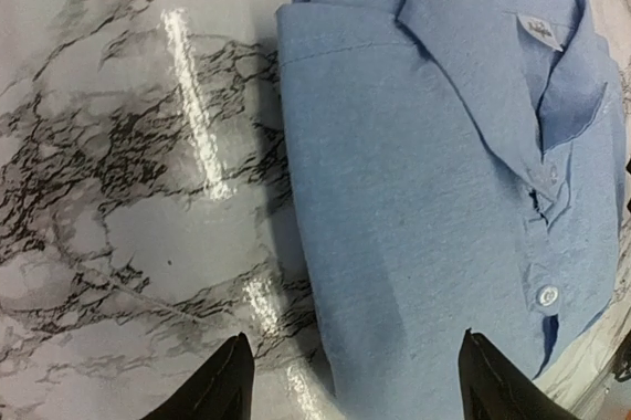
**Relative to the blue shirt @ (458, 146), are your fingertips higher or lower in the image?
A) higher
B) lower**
B) lower

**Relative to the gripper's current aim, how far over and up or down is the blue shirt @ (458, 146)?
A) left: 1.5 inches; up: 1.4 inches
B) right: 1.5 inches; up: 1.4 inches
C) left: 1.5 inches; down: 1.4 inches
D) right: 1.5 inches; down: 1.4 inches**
B) right: 1.5 inches; up: 1.4 inches

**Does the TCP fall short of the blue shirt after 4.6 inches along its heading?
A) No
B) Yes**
A) No

